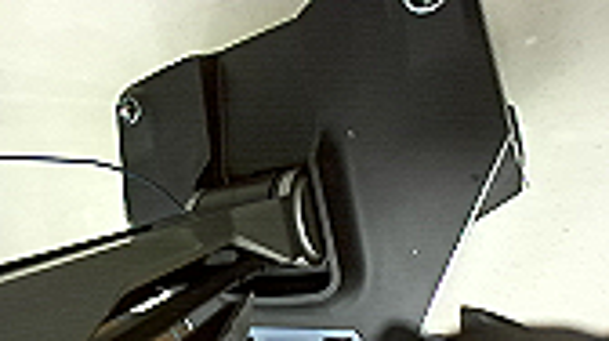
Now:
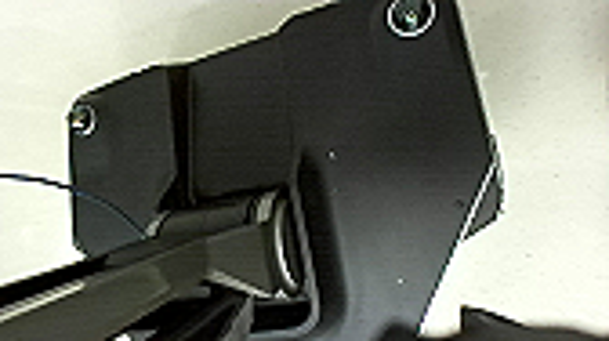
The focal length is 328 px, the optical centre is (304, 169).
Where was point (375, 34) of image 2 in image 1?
[390, 11]
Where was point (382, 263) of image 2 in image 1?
[399, 234]
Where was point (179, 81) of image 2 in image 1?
[209, 71]
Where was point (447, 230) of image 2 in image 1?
[462, 201]
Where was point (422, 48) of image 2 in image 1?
[438, 23]
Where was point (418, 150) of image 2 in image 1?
[434, 126]
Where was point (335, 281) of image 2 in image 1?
[354, 251]
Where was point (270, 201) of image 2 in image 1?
[291, 178]
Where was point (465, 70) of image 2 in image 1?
[482, 45]
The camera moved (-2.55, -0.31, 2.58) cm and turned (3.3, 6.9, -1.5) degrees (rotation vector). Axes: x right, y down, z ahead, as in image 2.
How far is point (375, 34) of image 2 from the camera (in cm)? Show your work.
Same point in image 1: (390, 11)
Lens distortion: small
Without the rotation = (390, 11) rotated by (-3.3, -6.9, 1.5) degrees = (351, 39)
Shift in x = 351 - 375 = -24 px
Pixels from centre = 351 - 304 = 47 px
Depth = (focal length * move right - pixels from centre * move ahead) / shift = (328 * (-2.55) - 47 * 2.58) / (-24) = (-836.4 - 121.26) / (-24) = -957.66 / (-24) = 39.9 cm
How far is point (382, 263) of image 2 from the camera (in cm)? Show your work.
Same point in image 1: (399, 234)
Lens distortion: small
Without the rotation = (399, 234) rotated by (-3.3, -6.9, 1.5) degrees = (356, 254)
Shift in x = 356 - 382 = -26 px
Pixels from centre = 356 - 304 = 52 px
Depth = (focal length * move right - pixels from centre * move ahead) / shift = (328 * (-2.55) - 52 * 2.58) / (-26) = (-836.4 - 134.16) / (-26) = -970.56 / (-26) = 37.3 cm
